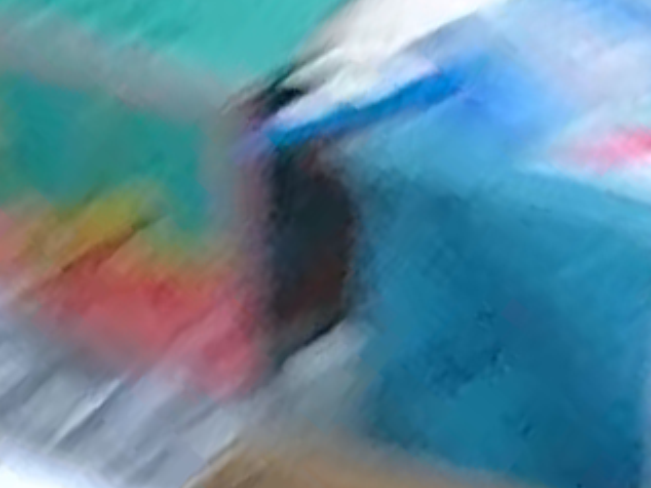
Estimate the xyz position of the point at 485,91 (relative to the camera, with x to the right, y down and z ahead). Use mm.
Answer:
(77, -74, 778)

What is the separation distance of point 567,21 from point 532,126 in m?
0.082

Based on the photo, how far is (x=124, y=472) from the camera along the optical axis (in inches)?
42.41

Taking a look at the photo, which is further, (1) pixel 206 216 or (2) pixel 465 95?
(1) pixel 206 216

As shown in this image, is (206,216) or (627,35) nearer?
(627,35)

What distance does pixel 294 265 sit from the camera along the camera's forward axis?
972 mm

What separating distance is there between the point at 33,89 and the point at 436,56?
322 millimetres

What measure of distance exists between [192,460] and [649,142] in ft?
1.434

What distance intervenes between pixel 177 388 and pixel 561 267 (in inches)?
14.96

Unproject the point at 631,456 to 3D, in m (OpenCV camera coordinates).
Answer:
(0.151, 0.106, 0.787)

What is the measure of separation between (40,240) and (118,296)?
2.72 inches

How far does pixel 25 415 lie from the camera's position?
1089mm

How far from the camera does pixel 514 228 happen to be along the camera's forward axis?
0.746 metres

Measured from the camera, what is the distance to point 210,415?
1.045 meters

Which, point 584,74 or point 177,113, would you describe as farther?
point 177,113

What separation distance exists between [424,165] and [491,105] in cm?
5.0

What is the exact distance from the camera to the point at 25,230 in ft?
3.491

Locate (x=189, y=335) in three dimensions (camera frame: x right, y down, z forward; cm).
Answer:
(-9.0, 6.0, 103.2)

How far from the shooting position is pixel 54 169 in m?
1.030

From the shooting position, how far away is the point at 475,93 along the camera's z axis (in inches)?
30.58

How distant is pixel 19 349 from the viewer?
3.572 ft
